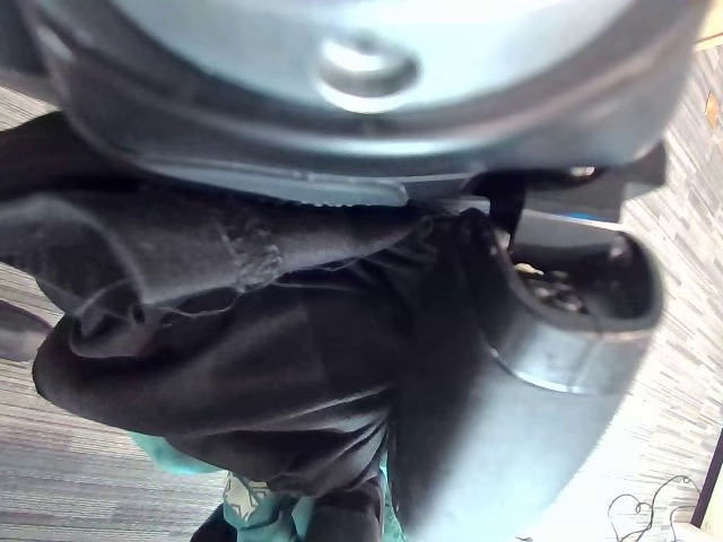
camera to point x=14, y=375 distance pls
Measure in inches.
19.5 inches.
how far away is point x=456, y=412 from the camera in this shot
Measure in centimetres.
6.3 centimetres.
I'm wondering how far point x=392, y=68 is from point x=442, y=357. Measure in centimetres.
4.9 centimetres.
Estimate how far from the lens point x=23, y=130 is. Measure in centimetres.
6.2 centimetres.
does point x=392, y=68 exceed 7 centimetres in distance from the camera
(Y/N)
N.
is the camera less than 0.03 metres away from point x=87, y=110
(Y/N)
N.
